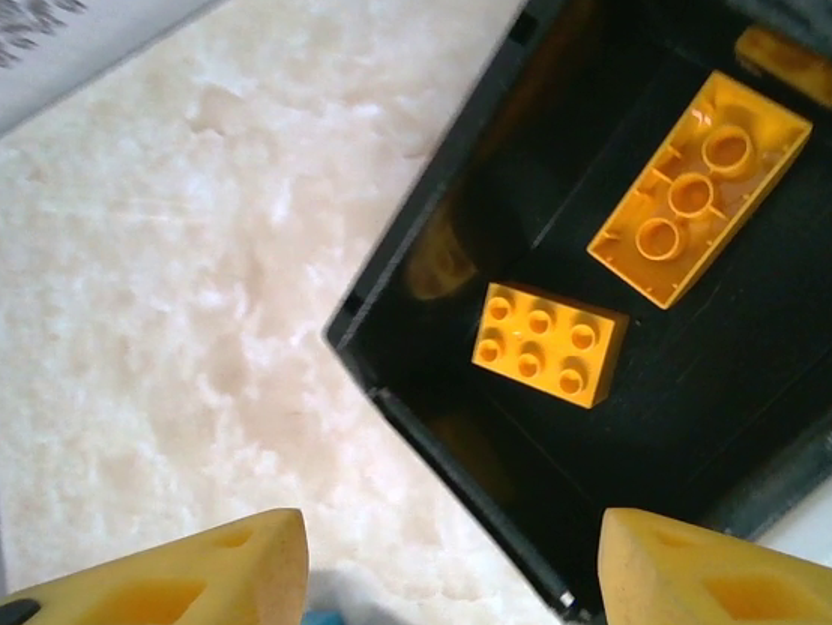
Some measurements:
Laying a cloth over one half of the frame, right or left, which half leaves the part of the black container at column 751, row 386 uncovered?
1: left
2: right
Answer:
1
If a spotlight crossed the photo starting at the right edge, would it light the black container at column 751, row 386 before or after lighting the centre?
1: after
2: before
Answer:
2
